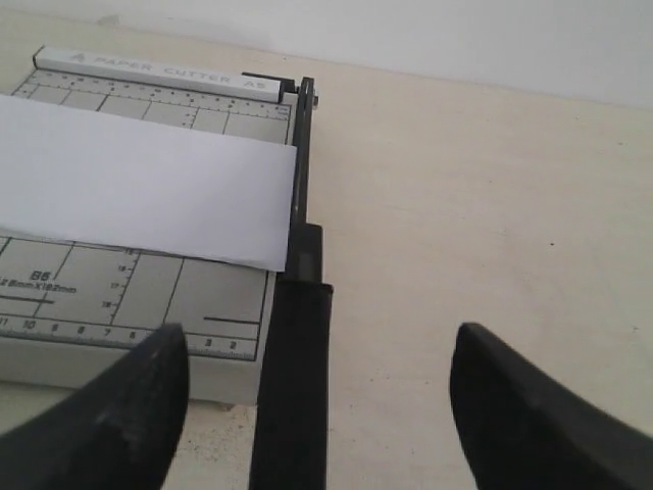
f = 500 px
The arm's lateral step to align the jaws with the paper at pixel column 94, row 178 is 4.7 inches left.
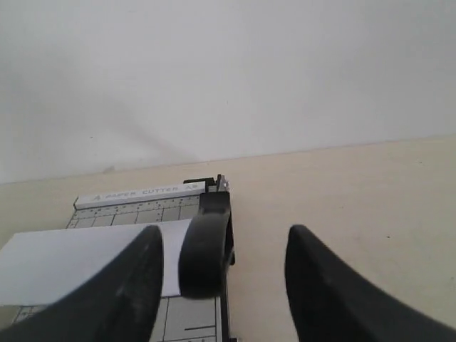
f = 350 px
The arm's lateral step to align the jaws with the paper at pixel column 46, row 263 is 6.9 inches left.
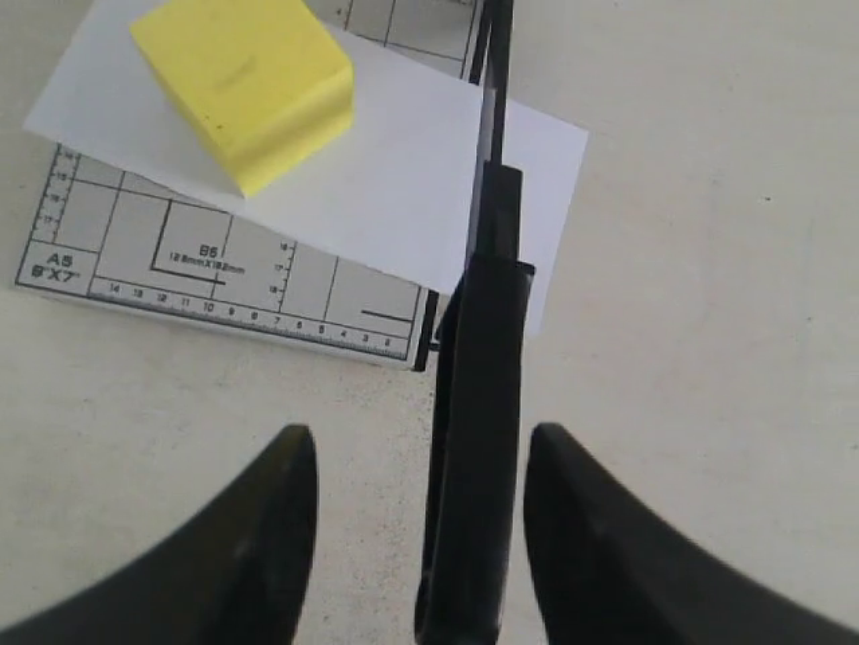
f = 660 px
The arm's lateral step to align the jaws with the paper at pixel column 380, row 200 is 0.8 inches left.
